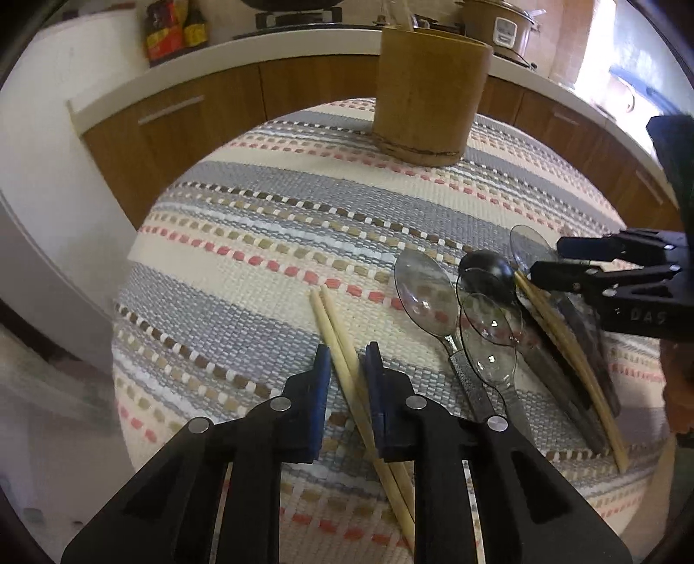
### Is the gap between the camera and the black spoon seen at (485, 278) smaller than 270 millimeters?
Yes

### How far does the camera sit from the point at (351, 450)? Answer in a sentence.
The camera is separated from the point at (351, 450) by 109 millimeters.

### How much is the distance from the black spoon seen at (485, 278) to the striped mat seen at (269, 208)? Answer in a sentence.
Taking depth into account, the black spoon seen at (485, 278) and the striped mat seen at (269, 208) are 158 millimeters apart.

### Straight-line distance, the point at (289, 313) to the point at (213, 287)? Answer in a sentence.
A string stretched from the point at (289, 313) to the point at (213, 287) would measure 54 millimeters.

### Going by depth from the camera, is the point at (213, 287) the nearer one relative to the point at (240, 217)?
Yes

### Camera-to-point at (335, 253) range? Answer in a sentence.
The distance between the lens and the point at (335, 253) is 166 millimeters.

### Under 250 millimeters from the camera, the striped mat seen at (269, 208)?
Yes

### how far away is the point at (289, 313) from the camera in this shot
Answer in a sentence.
From the lens, the point at (289, 313) is about 144 millimeters away.

